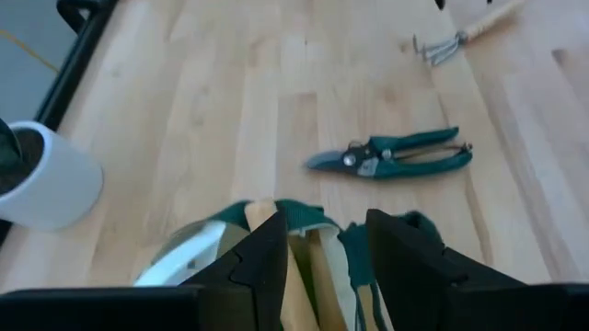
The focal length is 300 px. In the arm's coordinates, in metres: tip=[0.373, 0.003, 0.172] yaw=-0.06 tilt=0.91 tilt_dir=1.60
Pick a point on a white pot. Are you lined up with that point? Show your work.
White pot: at (53, 197)
Spot straight below the gripper: (327, 250)
Gap right in the picture ≈ -0.264 m
Gap up in the picture ≈ 0.085 m
Picture right, in the arm's axes = (cos(yaw), sin(yaw)) = (cos(-0.06), sin(-0.06)) = (0.998, -0.060)
Picture up, in the arm's axes = (-sin(yaw), cos(yaw)) = (0.060, 0.998)
Move = gap right × picture right + gap up × picture up = -0.264 × (0.998, -0.060) + 0.085 × (0.060, 0.998) = (-0.258, 0.101) m
Target = tip + move = (0.373, 0.003) + (-0.258, 0.101) = (0.115, 0.104) m
Distance to move = √((-0.258)² + 0.101²) = 0.277 m
Lined up (within 0.02 m)? 0.277 ≥ 0.02, so no
